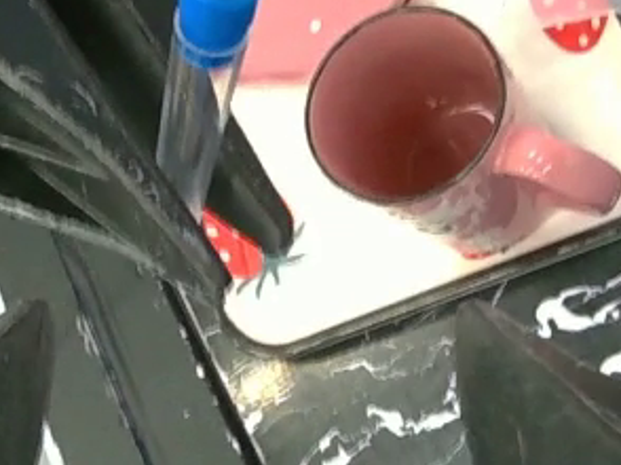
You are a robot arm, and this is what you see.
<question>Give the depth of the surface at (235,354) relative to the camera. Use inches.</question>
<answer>19.4</answer>
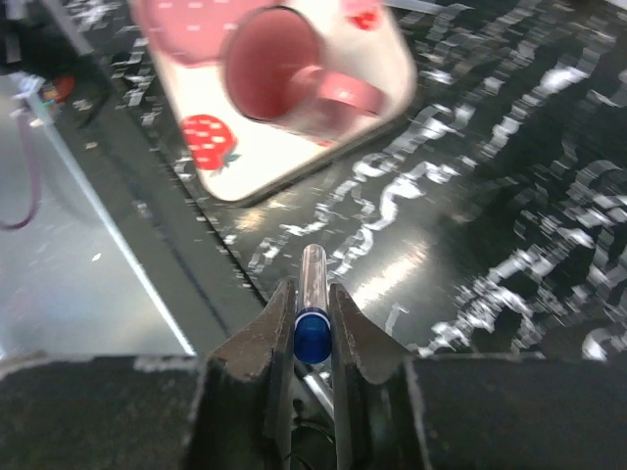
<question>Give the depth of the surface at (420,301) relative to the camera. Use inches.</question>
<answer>14.9</answer>
